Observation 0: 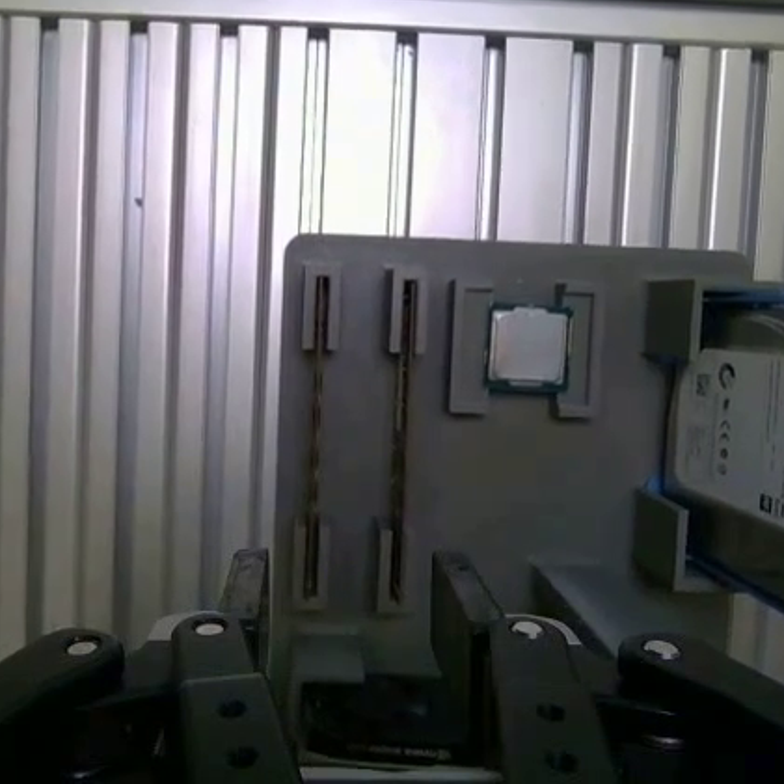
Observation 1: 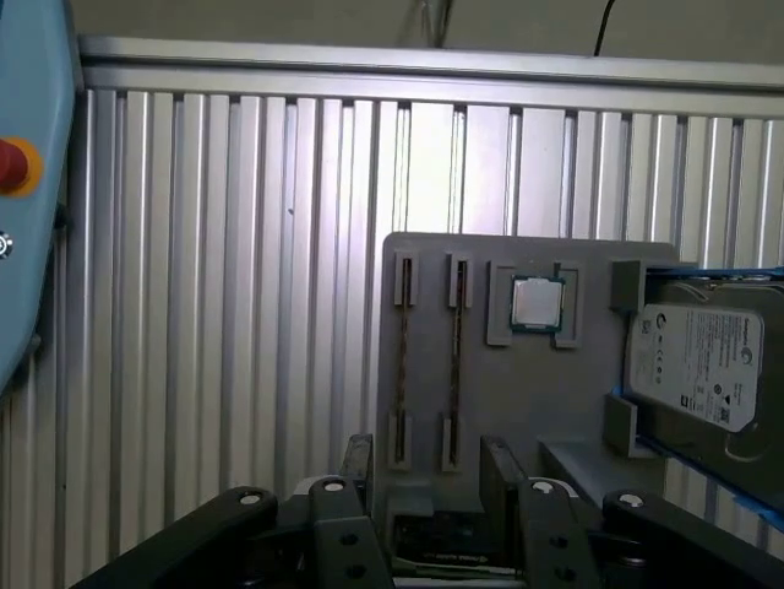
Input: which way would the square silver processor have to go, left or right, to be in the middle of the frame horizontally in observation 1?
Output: left
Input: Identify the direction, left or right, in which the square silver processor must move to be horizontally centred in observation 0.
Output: left
